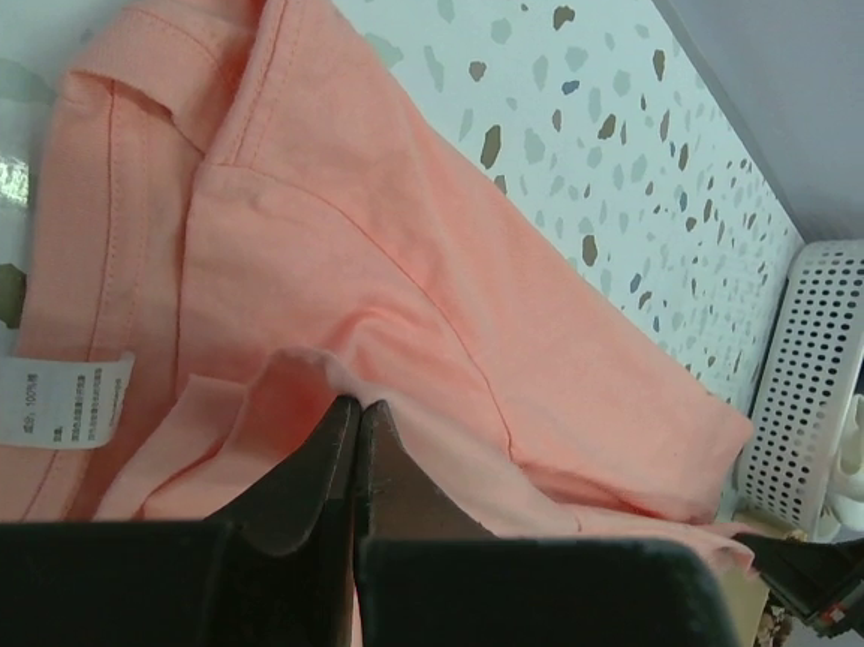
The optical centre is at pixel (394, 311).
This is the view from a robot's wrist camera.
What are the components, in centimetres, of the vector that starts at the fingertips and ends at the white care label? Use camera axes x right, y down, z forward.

[-7.6, -0.1, -0.5]

